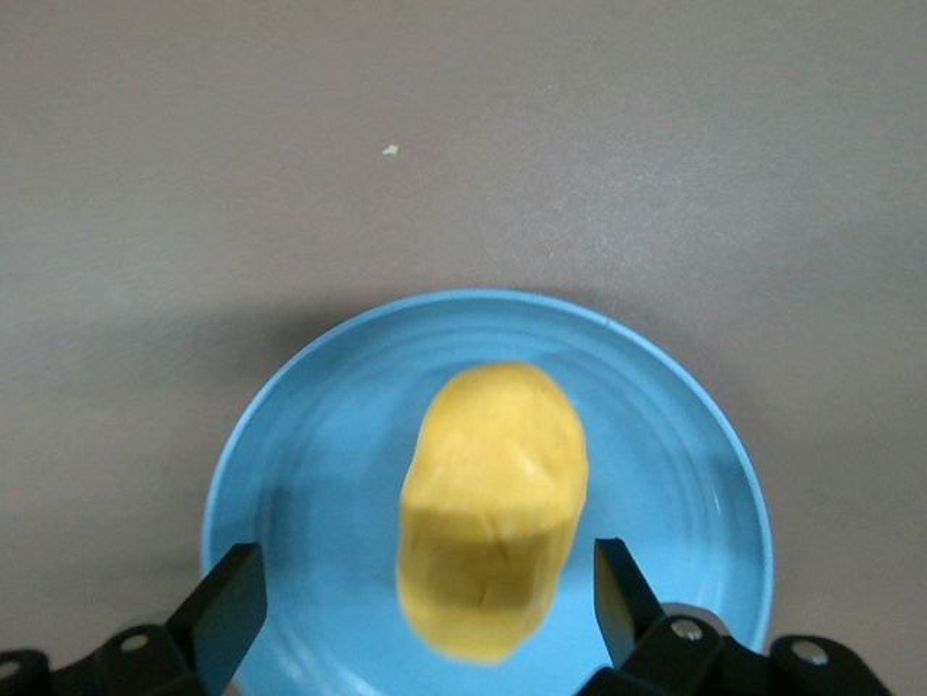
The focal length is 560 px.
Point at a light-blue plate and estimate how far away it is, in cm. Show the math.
Location: (316, 456)
Edges: (210, 492), (759, 492)
Size in pixels = 759 - 210 = 549 px
Actual size ≈ 18.8 cm
Distance from the camera = focal length × actual size / size in pixels = 560 × 18.8 / 549 = 19.2 cm
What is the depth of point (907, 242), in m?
0.194
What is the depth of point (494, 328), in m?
0.195
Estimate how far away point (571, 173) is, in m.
0.199
